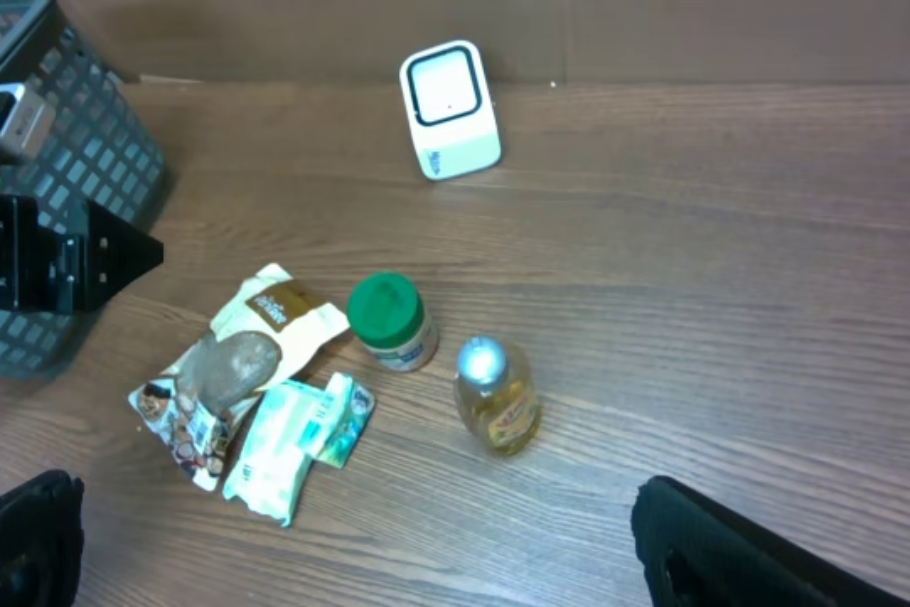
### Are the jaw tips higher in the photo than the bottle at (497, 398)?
no

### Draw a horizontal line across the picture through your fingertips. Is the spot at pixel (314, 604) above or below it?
below

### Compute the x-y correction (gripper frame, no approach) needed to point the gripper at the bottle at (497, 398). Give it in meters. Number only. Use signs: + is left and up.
(-0.081, -0.139)

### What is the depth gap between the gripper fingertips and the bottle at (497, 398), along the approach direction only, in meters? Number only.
0.232

